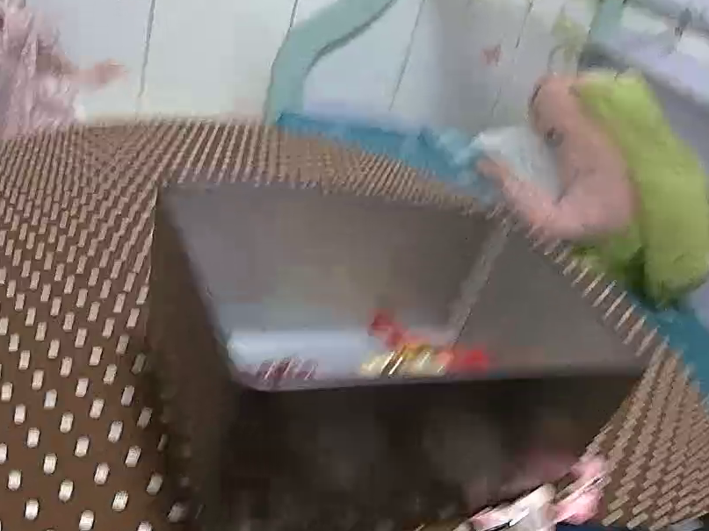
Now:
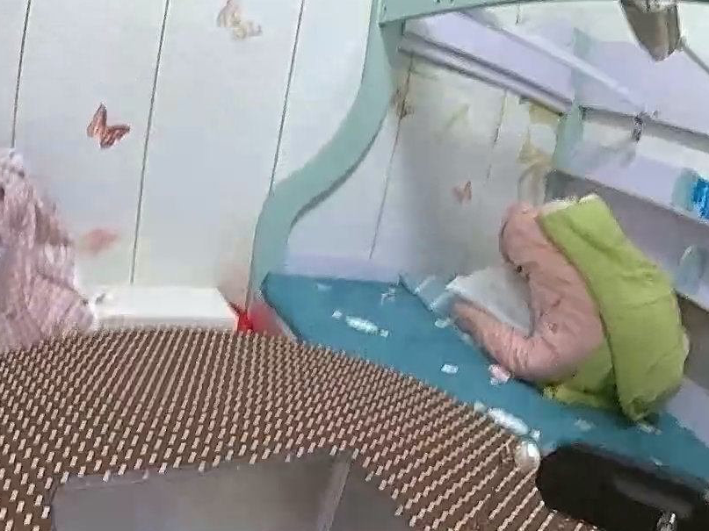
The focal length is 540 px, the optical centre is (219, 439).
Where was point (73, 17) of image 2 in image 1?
out of view
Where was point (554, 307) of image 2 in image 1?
[586, 178]
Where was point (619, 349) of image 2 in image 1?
[650, 231]
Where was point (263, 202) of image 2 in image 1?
[281, 40]
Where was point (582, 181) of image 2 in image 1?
[618, 63]
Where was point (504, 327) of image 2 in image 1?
[532, 189]
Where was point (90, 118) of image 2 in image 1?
out of view
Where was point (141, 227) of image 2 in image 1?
[149, 60]
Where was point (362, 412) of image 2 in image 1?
hidden
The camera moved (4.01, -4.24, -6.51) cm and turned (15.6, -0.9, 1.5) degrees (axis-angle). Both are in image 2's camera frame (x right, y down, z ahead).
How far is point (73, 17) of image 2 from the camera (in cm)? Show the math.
In image 1: out of view, so can't triangulate
Depth by eye ≈ 113.7 cm
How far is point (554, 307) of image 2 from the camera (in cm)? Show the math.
In image 1: (586, 178)
Lens distortion: too large to triangulate
Depth by eye ≈ 117.8 cm
